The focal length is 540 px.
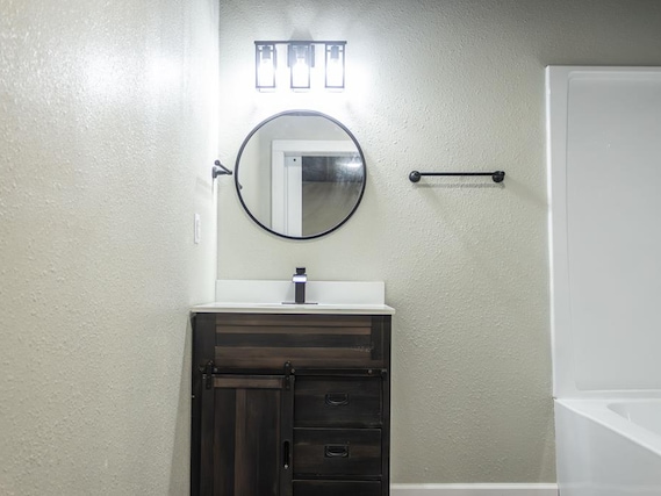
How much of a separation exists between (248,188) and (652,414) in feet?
6.80

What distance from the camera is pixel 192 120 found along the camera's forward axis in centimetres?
209

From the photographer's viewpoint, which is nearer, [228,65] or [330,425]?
[330,425]

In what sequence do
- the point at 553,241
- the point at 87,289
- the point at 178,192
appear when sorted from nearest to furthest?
the point at 87,289 → the point at 178,192 → the point at 553,241

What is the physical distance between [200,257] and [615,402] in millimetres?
1903

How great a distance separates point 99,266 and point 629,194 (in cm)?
234

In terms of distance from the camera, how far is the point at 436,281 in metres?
2.53

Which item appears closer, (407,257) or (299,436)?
(299,436)

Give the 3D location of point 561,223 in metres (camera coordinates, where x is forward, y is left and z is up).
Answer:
(2.51, -1.08, 0.11)

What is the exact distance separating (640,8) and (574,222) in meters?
1.09

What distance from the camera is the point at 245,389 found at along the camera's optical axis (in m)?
2.06

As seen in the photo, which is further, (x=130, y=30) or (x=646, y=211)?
(x=646, y=211)

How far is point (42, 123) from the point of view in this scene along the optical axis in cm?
96

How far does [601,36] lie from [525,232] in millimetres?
1013

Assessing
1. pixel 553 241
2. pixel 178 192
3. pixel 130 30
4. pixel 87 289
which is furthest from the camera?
pixel 553 241

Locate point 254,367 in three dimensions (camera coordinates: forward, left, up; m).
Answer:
(2.08, 0.29, -0.46)

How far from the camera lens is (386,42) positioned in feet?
8.54

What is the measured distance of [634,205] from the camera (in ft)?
8.26

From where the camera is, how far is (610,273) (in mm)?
2503

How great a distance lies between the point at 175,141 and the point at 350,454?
1306mm

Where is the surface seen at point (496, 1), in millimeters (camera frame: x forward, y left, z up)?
(2586, -799, 1184)

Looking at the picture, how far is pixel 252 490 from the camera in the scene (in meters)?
2.03

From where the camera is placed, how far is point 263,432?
6.69ft
